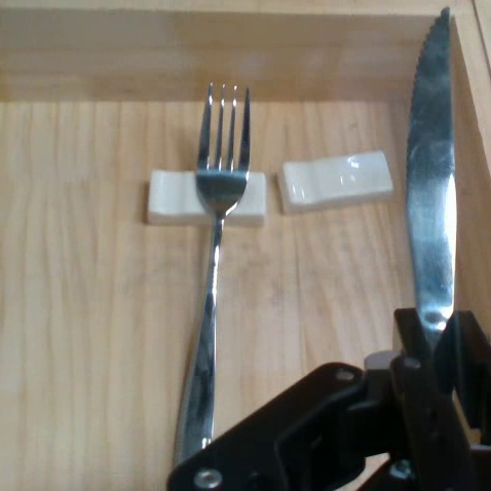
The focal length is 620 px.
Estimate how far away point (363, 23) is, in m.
0.388
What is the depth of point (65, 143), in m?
0.413
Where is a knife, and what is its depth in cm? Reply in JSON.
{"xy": [430, 142], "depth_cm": 17.9}
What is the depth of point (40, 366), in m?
0.357
